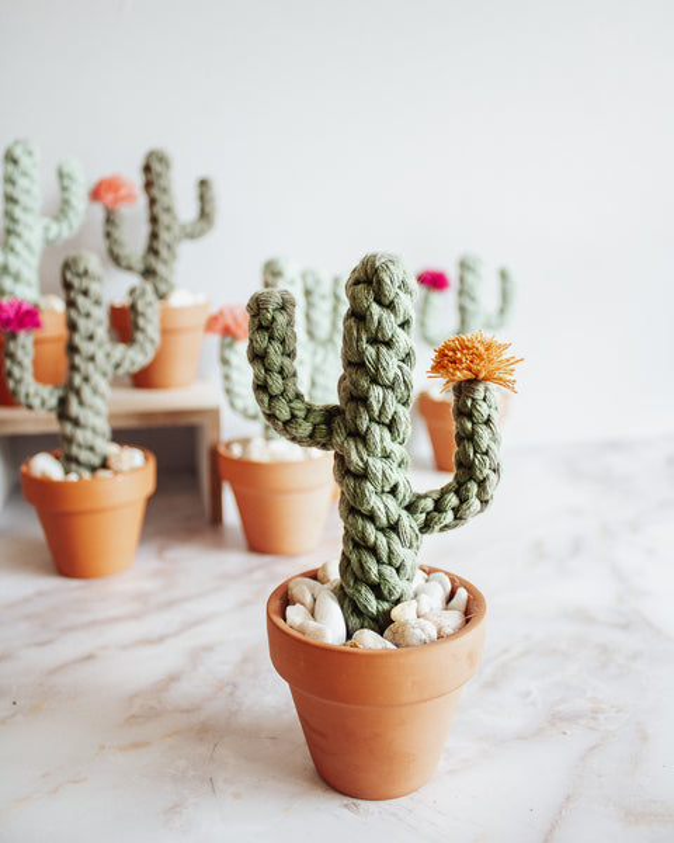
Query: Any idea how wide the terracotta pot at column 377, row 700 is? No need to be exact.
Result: 76 millimeters
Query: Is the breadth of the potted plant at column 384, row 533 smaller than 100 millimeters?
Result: yes
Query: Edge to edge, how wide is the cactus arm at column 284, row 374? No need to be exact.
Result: 15 millimeters
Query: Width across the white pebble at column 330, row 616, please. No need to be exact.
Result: 9 millimeters
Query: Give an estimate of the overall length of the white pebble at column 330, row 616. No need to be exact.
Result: 19 millimeters
